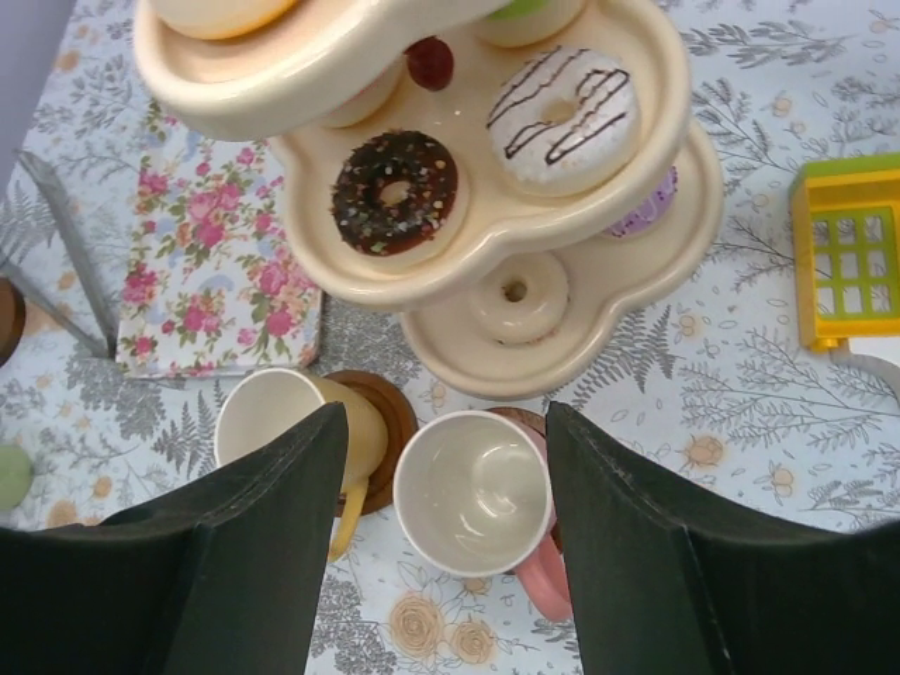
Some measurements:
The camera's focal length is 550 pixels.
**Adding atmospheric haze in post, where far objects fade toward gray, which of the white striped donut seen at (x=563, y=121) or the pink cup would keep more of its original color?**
the white striped donut

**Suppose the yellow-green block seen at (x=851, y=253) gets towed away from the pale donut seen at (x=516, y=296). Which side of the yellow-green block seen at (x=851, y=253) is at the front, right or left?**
right

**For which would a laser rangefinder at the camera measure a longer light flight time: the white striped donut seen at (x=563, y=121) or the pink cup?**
the pink cup

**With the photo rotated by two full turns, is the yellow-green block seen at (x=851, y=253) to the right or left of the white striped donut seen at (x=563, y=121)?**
right

